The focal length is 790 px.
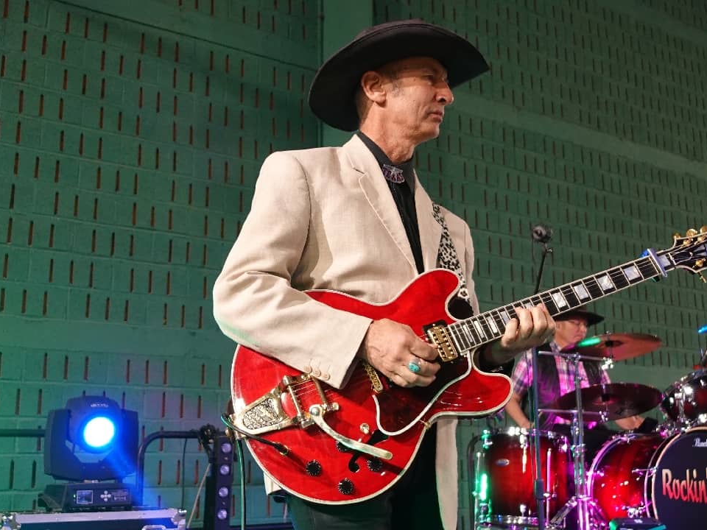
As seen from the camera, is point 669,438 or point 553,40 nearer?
point 669,438

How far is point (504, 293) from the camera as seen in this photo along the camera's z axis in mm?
6623

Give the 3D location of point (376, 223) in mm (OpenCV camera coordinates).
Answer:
(58, -103, 1974)

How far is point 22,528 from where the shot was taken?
3.30m

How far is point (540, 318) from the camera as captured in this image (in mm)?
1922

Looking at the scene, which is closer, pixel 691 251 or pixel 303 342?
pixel 303 342

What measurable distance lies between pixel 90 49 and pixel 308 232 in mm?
3710

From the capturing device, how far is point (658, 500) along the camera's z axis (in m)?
4.38

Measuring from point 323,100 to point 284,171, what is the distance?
18.8 inches

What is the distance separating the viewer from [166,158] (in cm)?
517

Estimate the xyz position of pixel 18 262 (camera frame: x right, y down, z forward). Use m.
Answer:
(-1.92, -0.01, 4.57)

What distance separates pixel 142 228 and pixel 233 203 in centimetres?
67

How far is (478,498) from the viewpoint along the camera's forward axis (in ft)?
16.1

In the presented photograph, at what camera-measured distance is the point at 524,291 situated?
6761 mm

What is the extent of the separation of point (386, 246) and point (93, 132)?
3518 millimetres

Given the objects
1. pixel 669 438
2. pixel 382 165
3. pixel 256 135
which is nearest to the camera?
pixel 382 165

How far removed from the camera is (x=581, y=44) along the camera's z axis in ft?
25.3

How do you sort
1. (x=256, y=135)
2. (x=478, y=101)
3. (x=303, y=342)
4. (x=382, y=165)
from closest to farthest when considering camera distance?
(x=303, y=342) → (x=382, y=165) → (x=256, y=135) → (x=478, y=101)

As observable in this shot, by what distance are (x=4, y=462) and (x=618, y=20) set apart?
698cm

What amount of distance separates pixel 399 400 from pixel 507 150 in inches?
213

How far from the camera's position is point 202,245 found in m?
5.21

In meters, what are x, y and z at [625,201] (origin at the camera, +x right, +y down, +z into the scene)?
(2.63, -0.62, 7.66)

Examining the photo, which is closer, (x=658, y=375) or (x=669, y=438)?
(x=669, y=438)
